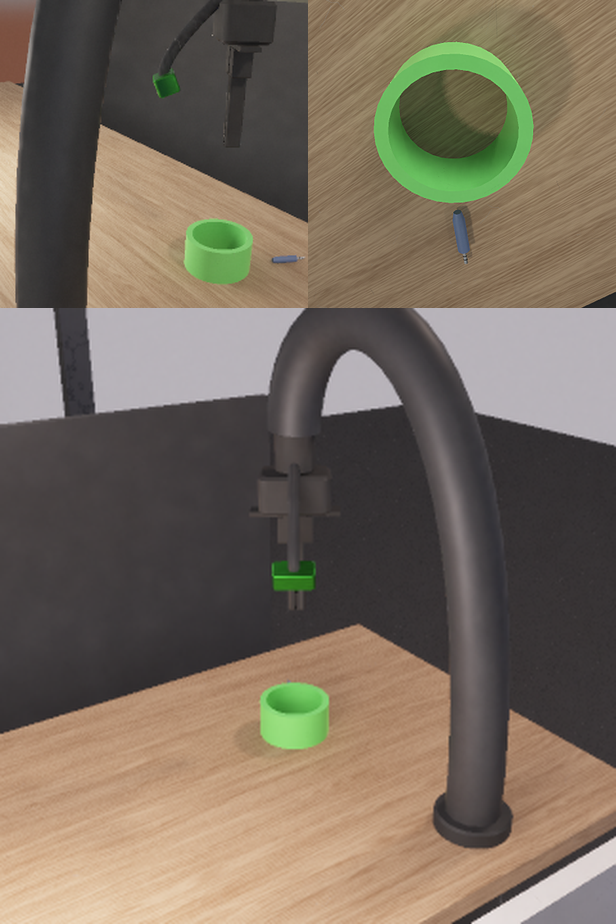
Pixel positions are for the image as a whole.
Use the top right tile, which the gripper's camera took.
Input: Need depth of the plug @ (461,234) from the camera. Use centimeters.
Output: 28.9 cm
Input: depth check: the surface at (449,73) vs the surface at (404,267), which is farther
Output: the surface at (404,267)
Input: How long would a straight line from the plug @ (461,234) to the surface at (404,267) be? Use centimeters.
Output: 6.5 cm
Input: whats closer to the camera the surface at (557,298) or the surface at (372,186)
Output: the surface at (372,186)
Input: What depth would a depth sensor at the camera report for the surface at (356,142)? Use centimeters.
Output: 26.6 cm
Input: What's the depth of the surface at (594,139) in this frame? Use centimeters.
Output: 26.9 cm
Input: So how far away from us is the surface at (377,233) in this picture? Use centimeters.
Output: 29.9 cm
